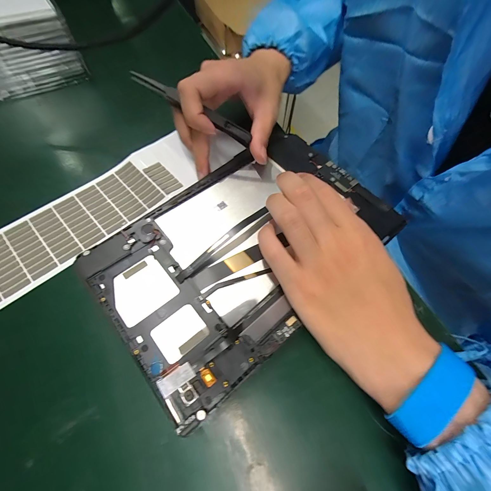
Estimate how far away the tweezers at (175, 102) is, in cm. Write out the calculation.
Opposite edges: (129, 72), (250, 141)
Actual span parallel to the image plane ~ 12.3 cm
Apparent span = sqrt((250 - 129)**2 + (141 - 72)**2) = 139 px
Focal length ~ 250 px
Distance = focal length * actual span / apparent span = 250 * 12.3 / 139 = 22.1 cm
